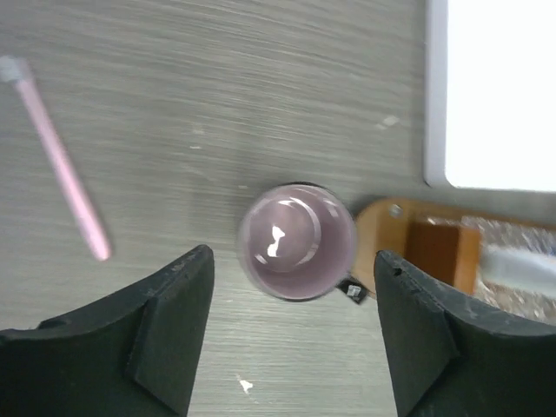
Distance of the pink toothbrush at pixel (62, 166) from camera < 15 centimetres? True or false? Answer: False.
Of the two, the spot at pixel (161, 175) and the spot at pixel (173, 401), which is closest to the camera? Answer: The spot at pixel (173, 401).
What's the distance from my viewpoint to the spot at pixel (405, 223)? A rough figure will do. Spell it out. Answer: Thirty-five centimetres.
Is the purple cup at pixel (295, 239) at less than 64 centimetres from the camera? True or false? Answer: True.
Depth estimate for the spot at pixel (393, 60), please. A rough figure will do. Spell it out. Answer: Thirty-eight centimetres.
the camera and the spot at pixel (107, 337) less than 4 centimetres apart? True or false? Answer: False.
